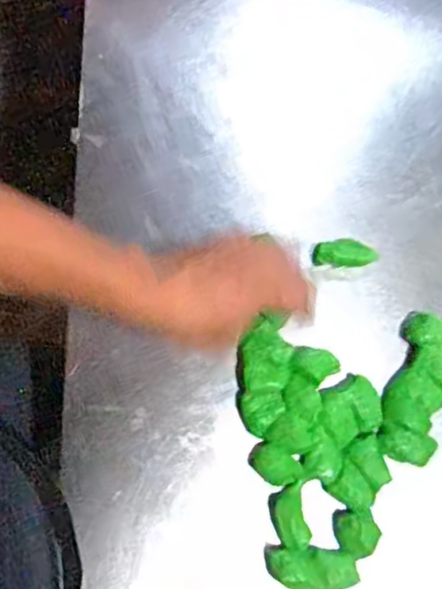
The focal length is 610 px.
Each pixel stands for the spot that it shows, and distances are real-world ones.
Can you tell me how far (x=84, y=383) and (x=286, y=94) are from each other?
35.4 centimetres

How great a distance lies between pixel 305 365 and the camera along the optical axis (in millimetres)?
531

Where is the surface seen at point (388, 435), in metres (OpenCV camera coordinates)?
(0.139, 0.120, 0.529)

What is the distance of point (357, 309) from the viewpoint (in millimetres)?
578

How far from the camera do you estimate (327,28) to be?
26.31 inches

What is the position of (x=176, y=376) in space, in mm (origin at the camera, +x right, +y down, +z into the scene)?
(-40, 72, 530)

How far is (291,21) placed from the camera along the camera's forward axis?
66.4 centimetres

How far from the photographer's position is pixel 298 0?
26.60 inches

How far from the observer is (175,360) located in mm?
533

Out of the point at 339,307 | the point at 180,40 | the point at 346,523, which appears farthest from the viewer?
the point at 180,40

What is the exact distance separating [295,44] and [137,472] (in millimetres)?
460

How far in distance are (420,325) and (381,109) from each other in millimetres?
229

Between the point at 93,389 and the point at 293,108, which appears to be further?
the point at 293,108

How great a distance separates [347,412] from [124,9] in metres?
0.471

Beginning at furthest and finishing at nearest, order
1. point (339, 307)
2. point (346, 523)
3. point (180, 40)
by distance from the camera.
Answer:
point (180, 40) → point (339, 307) → point (346, 523)

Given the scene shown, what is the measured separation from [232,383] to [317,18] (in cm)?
40.5

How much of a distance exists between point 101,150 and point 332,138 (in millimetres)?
228

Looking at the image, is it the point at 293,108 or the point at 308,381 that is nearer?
the point at 308,381

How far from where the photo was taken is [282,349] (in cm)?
52.9

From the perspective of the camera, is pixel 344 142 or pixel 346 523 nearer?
pixel 346 523

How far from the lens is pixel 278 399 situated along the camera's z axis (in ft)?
1.707

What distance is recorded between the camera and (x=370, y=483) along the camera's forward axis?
0.516 m

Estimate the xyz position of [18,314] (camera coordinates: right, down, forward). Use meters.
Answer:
(-0.136, 0.014, 0.395)
